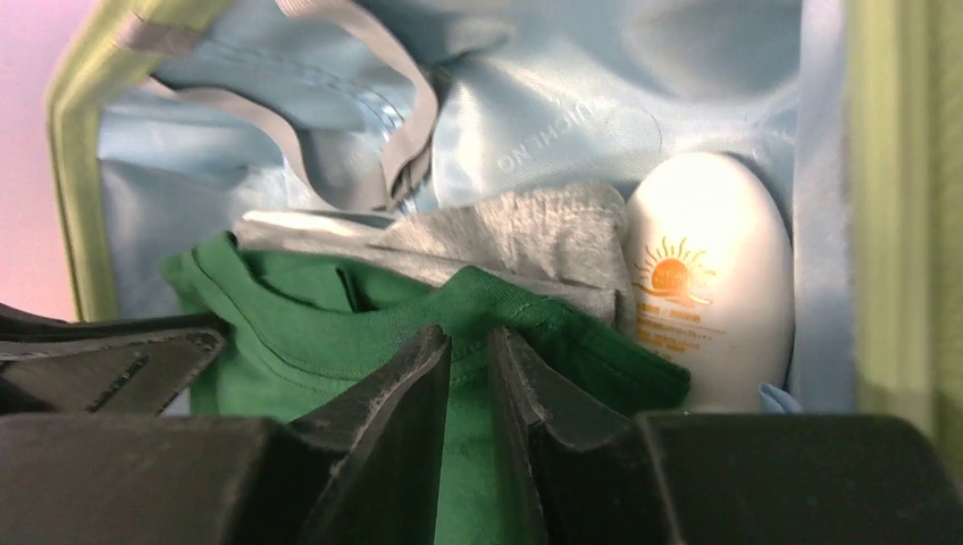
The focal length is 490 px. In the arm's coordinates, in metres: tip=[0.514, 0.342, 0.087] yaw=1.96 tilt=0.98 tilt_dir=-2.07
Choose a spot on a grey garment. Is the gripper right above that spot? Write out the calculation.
Grey garment: at (534, 239)
Where the gripper would land: (468, 332)
Gap right in the image: about 0.004 m
Gap up in the image: about 0.026 m
Image right, in the arm's axes = (cos(yaw), sin(yaw)) = (cos(1.96), sin(1.96)) = (-0.379, 0.925)
Image up, in the arm's axes = (-sin(yaw), cos(yaw)) = (-0.925, -0.379)
Move = gap right * image right + gap up * image up = 0.004 * (-0.379, 0.925) + 0.026 * (-0.925, -0.379) = (-0.026, -0.006) m
New position = tip + move = (0.514, 0.342) + (-0.026, -0.006) = (0.488, 0.336) m
Length of the move = sqrt((-0.026)^2 + (-0.006)^2) = 0.027 m
Lined up (within 0.02 m)? 0.027 >= 0.02, so no
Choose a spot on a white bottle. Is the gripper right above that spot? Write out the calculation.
White bottle: at (704, 284)
Where the gripper would land: (468, 332)
Gap right in the image: about 0.054 m
Gap up in the image: about 0.017 m
Image right, in the arm's axes = (cos(yaw), sin(yaw)) = (cos(1.96), sin(1.96)) = (-0.379, 0.925)
Image up, in the arm's axes = (-sin(yaw), cos(yaw)) = (-0.925, -0.379)
Move = gap right * image right + gap up * image up = 0.054 * (-0.379, 0.925) + 0.017 * (-0.925, -0.379) = (-0.036, 0.044) m
New position = tip + move = (0.514, 0.342) + (-0.036, 0.044) = (0.478, 0.386) m
Length of the move = sqrt((-0.036)^2 + 0.044^2) = 0.057 m
Lined up (within 0.02 m)? 0.057 >= 0.02, so no
